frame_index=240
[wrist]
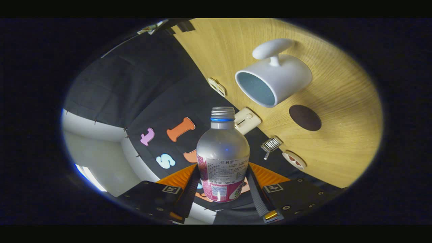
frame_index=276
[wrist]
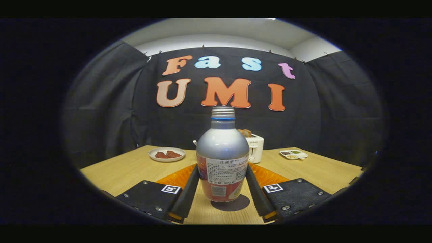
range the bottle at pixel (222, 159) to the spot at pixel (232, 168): 0.018 meters
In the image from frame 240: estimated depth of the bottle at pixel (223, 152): 0.103 meters
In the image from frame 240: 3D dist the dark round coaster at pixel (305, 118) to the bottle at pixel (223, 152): 0.214 meters
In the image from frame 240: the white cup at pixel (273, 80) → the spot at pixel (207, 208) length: 1.418 meters
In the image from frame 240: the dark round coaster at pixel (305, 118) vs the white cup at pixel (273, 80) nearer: The white cup
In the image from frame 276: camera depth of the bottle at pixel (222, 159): 0.105 meters
